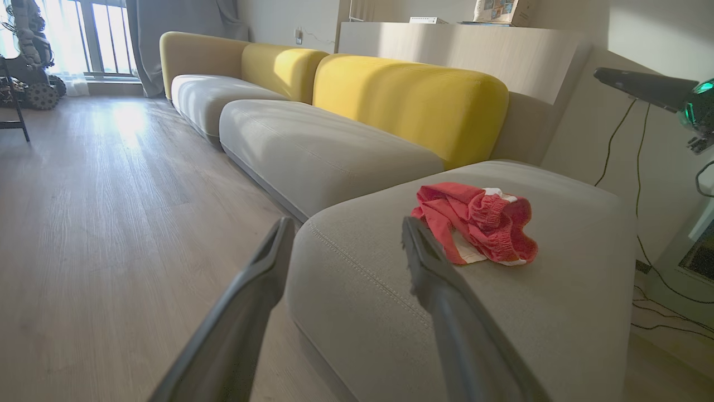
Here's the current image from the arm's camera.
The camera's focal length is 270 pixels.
Point to any seat. If something is missing from the image, reply "N/A".
(380, 301)

please estimate depth for the surface at (609, 96)
Report lengths in centimeters.
110.7

Find a red garment and give the pixel. If something is missing from the image, reply "N/A".
(474, 223)

Estimate the camera's range to the surface at (559, 303). Report lengths in centimeters.
38.7

